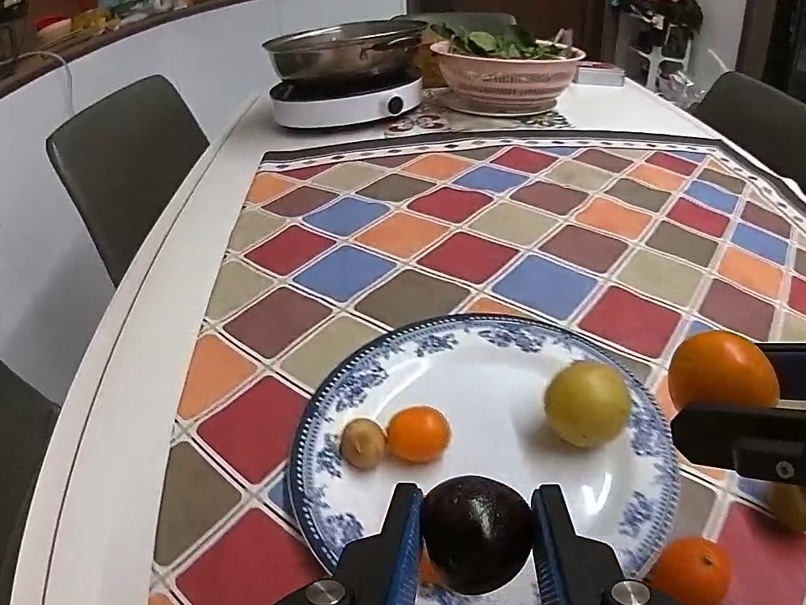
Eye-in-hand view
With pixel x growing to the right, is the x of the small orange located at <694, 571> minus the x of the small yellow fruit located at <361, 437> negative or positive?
Positive

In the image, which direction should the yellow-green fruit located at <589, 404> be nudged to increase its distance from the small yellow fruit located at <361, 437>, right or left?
Right

